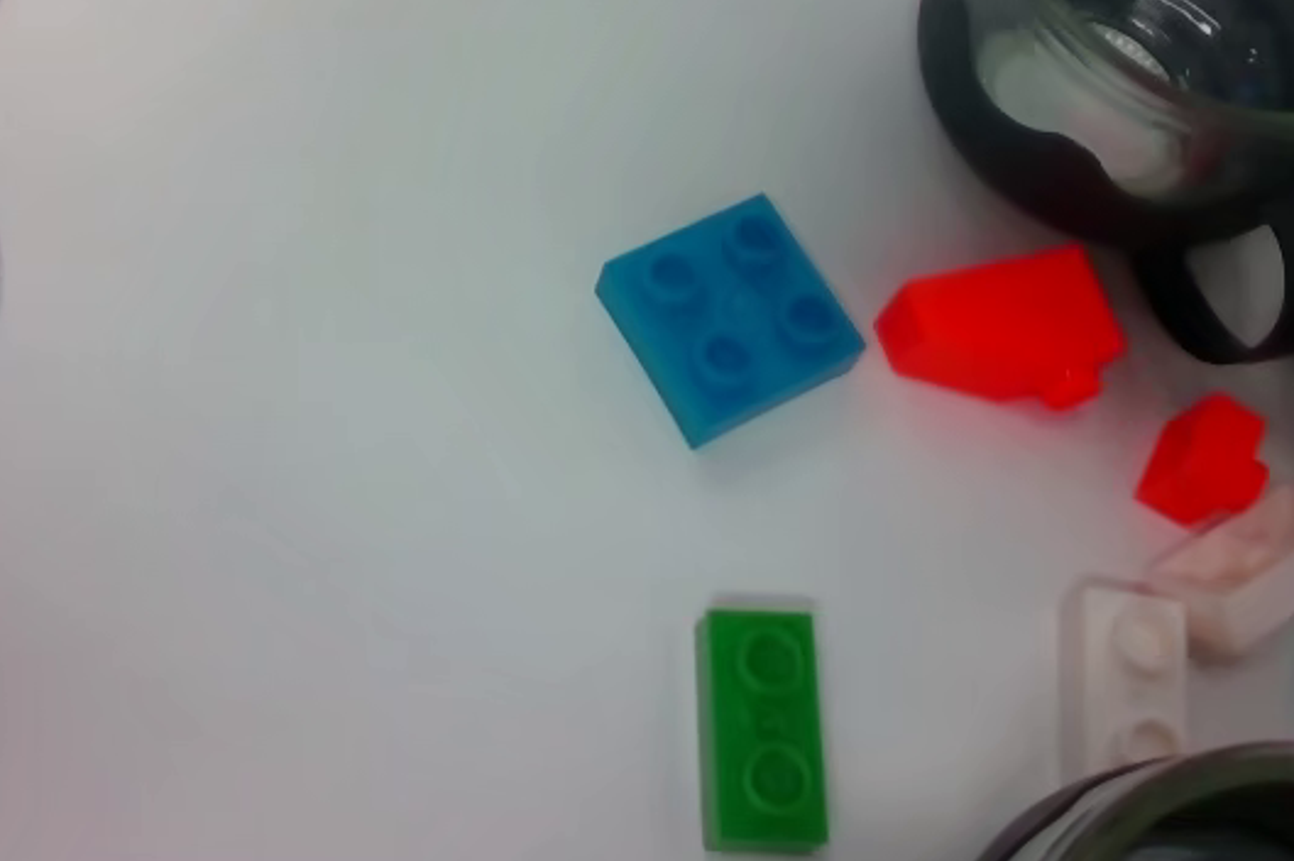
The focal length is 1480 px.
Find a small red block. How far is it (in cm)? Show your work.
Location: (1204, 473)
Edge pixels: (1182, 521), (1239, 407)
Span in the image = √((1239 − 1182)² + (521 − 407)²) = 127 px
True span ≈ 2.0 cm
Distance from the camera = focal length × true span / span in the image = 1480 × 2.0 / 127 = 23.3 cm
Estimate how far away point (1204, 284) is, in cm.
24.8
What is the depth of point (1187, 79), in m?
0.27
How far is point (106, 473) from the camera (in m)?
0.22
